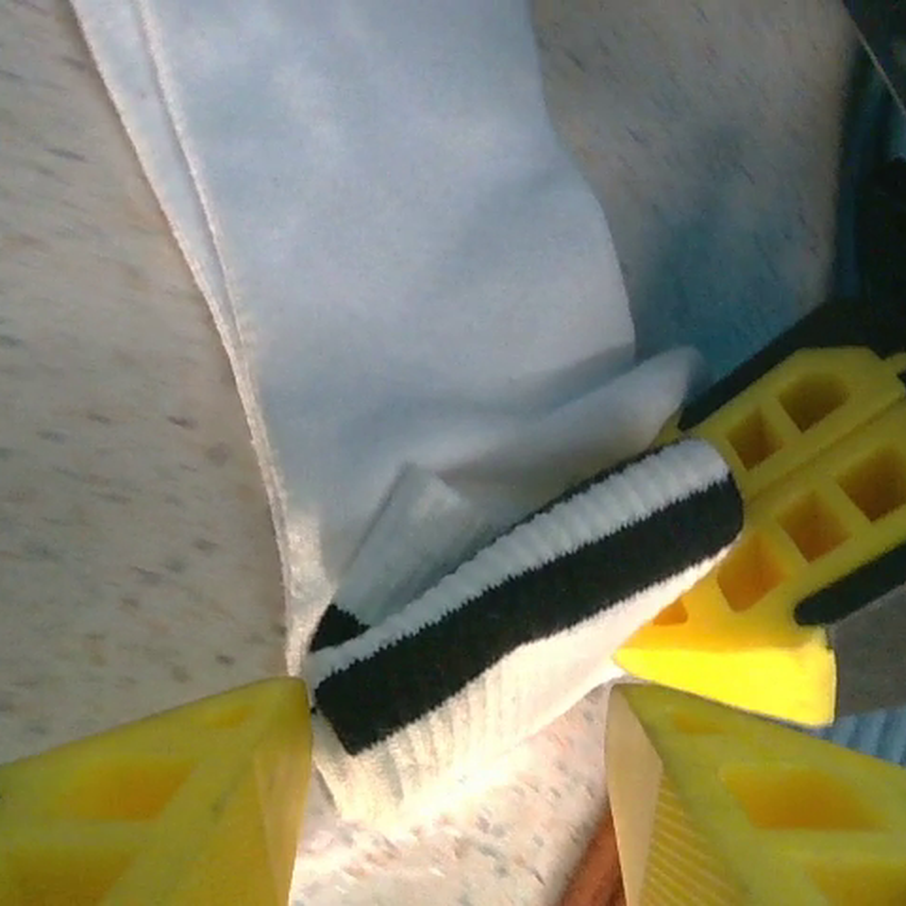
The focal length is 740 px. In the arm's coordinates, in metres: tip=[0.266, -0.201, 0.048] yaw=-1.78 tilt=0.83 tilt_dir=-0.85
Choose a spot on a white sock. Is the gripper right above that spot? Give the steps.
White sock: at (410, 227)
Where the gripper would land: (435, 714)
Gap right in the image ≈ 0.011 m (as if seen from straight overhead; perspective puts the point's pixel left of the landing spot)
Gap up in the image ≈ 0.083 m
Image right, in the arm's axes = (cos(yaw), sin(yaw)) = (cos(-1.78), sin(-1.78)) = (-0.208, -0.978)
Image up, in the arm's axes = (-sin(yaw), cos(yaw)) = (0.978, -0.208)
Move = gap right × image right + gap up × image up = 0.011 × (-0.208, -0.978) + 0.083 × (0.978, -0.208) = (0.079, -0.028) m
Goal = tip + move = (0.266, -0.201) + (0.079, -0.028) = (0.345, -0.229) m
Distance to move = √(0.079² + (-0.028)²) = 0.084 m
Lined up (within 0.02 m)? 0.084 ≥ 0.02, so no
